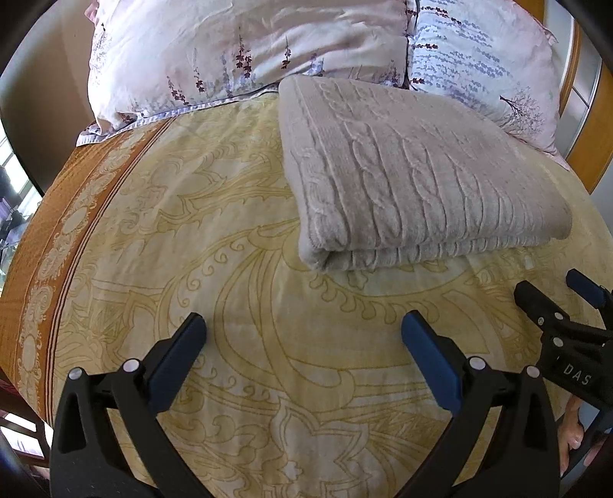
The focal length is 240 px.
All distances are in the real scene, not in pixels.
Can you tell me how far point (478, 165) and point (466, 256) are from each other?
0.207 feet

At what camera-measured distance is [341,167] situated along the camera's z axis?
0.356 ft

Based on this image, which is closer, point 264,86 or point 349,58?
point 349,58

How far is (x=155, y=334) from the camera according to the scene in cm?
10.5

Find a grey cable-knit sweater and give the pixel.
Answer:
(414, 176)

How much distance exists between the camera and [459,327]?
108 millimetres

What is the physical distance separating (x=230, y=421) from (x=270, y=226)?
0.114 m

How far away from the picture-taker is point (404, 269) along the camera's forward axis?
0.431 ft

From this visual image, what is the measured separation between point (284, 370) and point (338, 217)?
74 millimetres

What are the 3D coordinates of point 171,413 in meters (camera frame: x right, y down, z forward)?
(-0.068, 0.083, 0.083)

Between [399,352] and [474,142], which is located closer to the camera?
[399,352]

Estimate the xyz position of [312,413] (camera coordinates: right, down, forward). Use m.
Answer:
(0.003, 0.074, 0.089)

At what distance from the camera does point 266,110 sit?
247 mm

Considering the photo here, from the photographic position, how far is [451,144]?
0.124 m

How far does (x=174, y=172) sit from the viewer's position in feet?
0.617

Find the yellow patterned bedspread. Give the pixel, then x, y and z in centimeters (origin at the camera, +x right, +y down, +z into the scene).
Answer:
(230, 268), at (-4.3, 1.1, 13.0)

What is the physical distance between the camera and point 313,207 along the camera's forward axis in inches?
3.99

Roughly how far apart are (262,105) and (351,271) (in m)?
0.250
